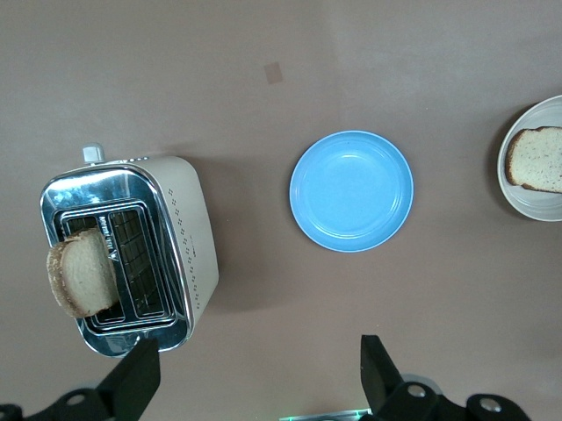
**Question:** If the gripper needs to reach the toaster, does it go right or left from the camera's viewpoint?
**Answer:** left

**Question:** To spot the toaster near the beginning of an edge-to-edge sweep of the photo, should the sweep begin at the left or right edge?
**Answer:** left

